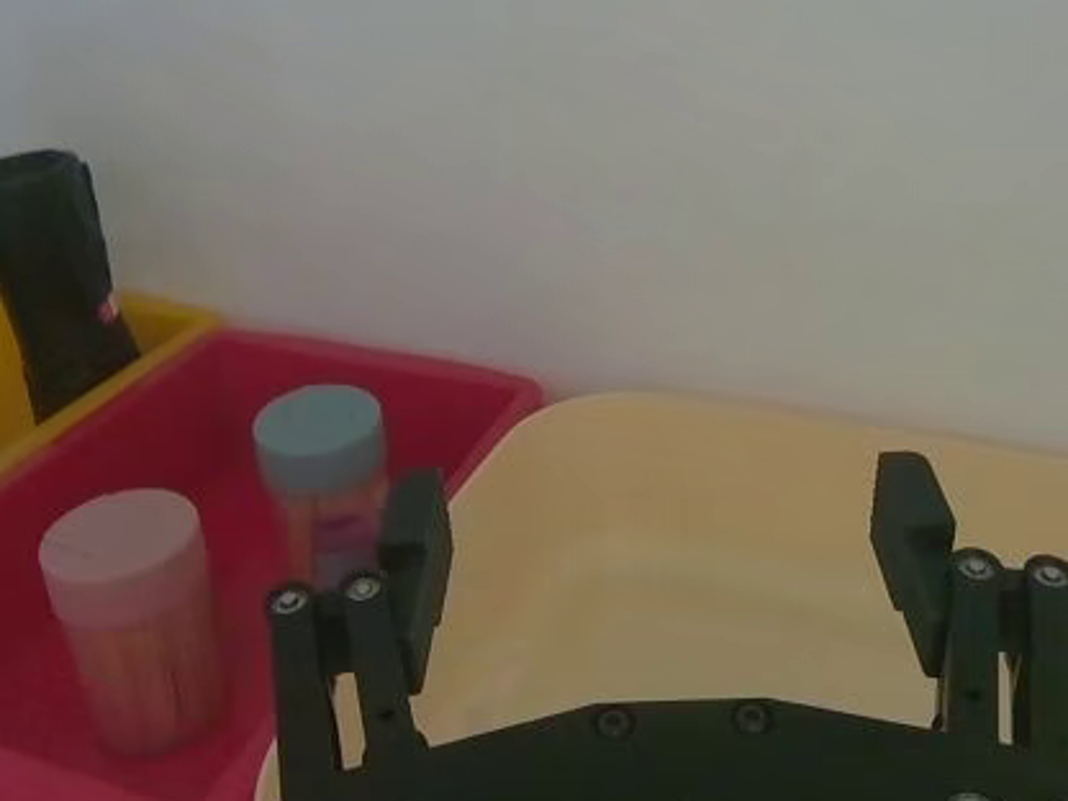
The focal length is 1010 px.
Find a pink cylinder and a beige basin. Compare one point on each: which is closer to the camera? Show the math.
Pink cylinder: at (121, 560), depth ~ 32.3 cm
Beige basin: at (658, 545), depth ~ 43.7 cm
Compare the depths: 32.3 < 43.7
Answer: pink cylinder
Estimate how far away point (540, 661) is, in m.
0.394
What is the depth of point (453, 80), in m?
0.420
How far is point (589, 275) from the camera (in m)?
0.440
